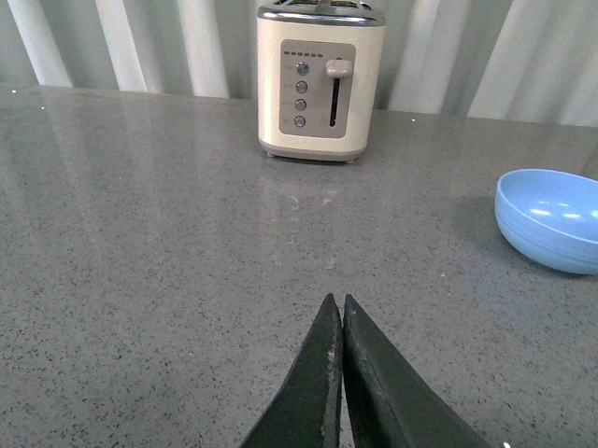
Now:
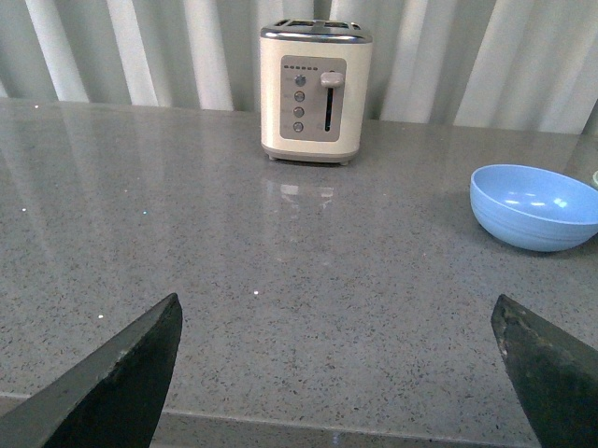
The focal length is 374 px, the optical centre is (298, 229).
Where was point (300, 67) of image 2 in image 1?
[302, 54]
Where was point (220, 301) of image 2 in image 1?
[206, 337]
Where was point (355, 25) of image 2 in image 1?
[365, 5]
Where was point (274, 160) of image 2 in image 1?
[272, 157]
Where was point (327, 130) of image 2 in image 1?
[332, 125]
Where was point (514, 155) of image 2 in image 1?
[534, 152]
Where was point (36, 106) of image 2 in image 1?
[14, 91]
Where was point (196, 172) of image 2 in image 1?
[186, 170]
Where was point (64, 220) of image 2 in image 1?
[32, 230]
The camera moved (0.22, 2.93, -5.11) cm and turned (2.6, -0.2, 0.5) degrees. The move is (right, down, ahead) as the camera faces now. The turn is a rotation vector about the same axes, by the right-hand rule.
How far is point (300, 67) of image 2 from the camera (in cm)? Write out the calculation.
In image 1: (302, 54)
Lens distortion: small
Without the rotation = (302, 54) rotated by (-2.6, 0.2, -0.5) degrees = (302, 74)
Shift in y = 74 - 67 = 7 px, too small to triangulate
Estimated depth ≈ 47.9 cm
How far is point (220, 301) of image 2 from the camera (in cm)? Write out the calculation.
In image 1: (206, 337)
Lens distortion: small
Without the rotation = (206, 337) rotated by (-2.6, 0.2, -0.5) degrees = (207, 356)
Shift in y = 356 - 301 = 55 px
Pixels from centre = 356 - 229 = 127 px
Depth = (focal length * move down - pixels from centre * move ahead) / shift = (374 * 2.93 - 127 * (-5.11)) / 55 = (1095.82 - (-648.97)) / 55 = 1744.79 / 55 = 31.7 cm
